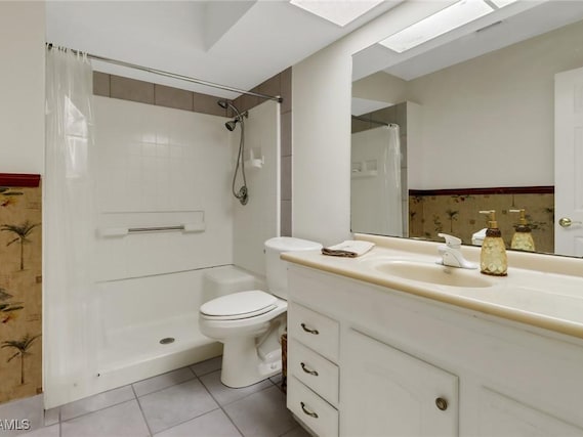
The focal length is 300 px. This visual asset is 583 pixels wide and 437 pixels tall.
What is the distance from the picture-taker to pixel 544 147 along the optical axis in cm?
105

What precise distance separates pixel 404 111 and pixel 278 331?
1442mm

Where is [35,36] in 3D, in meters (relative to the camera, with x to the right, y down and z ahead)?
(-1.13, -0.81, 1.31)

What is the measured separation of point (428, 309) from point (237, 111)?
7.31 feet

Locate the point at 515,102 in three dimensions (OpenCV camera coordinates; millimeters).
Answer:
(817, -422, 1109)

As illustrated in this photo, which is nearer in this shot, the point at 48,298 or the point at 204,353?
the point at 48,298

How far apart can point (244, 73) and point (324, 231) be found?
129cm

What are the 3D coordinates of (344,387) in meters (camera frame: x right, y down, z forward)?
(0.19, 0.61, 1.09)

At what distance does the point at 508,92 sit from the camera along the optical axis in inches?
44.3

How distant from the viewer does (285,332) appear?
1786 millimetres

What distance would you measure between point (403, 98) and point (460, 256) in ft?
2.64

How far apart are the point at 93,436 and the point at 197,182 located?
1.81 m

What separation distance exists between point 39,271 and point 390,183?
1.73 metres

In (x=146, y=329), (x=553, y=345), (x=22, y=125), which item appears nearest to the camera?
(x=553, y=345)

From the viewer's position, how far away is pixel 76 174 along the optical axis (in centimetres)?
150

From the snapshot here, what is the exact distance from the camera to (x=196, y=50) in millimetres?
1860

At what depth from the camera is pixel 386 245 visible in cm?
153

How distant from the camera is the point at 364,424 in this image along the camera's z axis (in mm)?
1023

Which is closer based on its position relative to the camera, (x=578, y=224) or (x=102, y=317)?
(x=578, y=224)

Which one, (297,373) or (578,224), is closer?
(578,224)

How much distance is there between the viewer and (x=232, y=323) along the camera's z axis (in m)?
1.56

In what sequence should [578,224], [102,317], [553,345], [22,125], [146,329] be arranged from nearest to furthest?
1. [553,345]
2. [578,224]
3. [22,125]
4. [102,317]
5. [146,329]

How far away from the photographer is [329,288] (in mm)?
1143
